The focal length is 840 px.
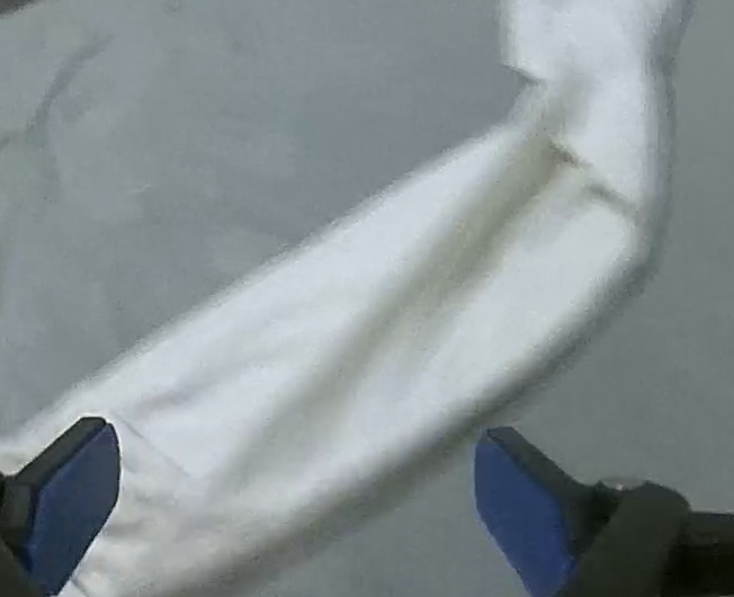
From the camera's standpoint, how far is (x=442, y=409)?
0.203m

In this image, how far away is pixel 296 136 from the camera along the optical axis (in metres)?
0.294

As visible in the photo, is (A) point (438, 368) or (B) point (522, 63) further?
(B) point (522, 63)

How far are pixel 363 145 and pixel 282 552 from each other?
0.137 m

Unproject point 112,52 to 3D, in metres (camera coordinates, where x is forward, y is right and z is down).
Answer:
(0.381, -0.123, -0.119)

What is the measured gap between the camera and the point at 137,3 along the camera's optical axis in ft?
1.317

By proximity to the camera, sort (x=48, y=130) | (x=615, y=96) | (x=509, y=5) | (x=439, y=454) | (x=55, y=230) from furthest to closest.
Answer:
(x=48, y=130) > (x=55, y=230) > (x=509, y=5) > (x=615, y=96) > (x=439, y=454)

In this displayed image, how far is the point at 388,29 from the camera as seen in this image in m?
0.308

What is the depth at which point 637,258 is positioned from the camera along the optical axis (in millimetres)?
213

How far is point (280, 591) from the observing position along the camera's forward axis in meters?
0.199

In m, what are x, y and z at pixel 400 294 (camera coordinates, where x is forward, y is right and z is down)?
(0.221, 0.009, -0.001)

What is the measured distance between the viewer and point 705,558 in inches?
3.22

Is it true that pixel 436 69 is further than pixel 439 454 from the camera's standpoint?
Yes

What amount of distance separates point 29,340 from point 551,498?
0.238 metres

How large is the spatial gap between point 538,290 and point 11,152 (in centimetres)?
26.7

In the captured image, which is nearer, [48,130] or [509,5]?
[509,5]

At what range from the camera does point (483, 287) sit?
0.222 meters

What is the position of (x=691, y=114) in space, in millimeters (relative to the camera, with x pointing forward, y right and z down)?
(231, 97, -53)

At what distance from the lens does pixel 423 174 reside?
26.1 cm

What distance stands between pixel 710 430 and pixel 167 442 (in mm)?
144

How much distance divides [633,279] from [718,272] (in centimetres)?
2.3

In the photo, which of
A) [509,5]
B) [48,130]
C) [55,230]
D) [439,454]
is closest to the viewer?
[439,454]

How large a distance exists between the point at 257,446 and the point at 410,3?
7.42 inches
